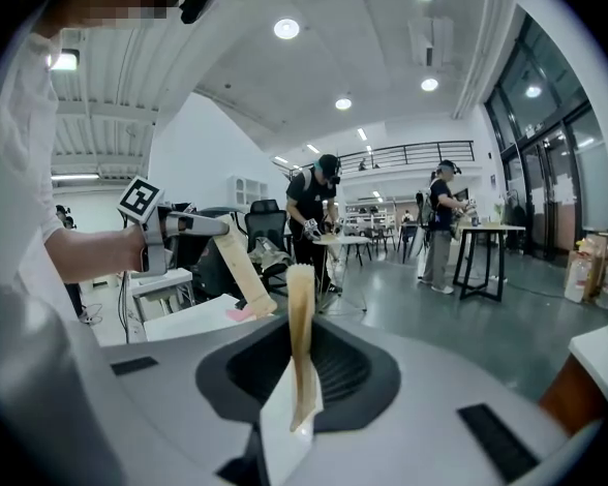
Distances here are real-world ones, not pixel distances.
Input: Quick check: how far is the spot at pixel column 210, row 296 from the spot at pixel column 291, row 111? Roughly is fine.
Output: 7.1m.
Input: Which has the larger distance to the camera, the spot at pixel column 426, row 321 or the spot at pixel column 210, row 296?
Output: The spot at pixel column 210, row 296.
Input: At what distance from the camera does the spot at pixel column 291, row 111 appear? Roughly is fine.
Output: 5.2m.
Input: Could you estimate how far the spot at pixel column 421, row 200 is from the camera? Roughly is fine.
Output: 1.5m.
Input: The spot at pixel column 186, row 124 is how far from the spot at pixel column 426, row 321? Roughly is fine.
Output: 4.3m.
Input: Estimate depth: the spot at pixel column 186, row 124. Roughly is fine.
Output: 2.0m.
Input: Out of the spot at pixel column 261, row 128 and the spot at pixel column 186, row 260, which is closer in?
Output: The spot at pixel column 186, row 260.
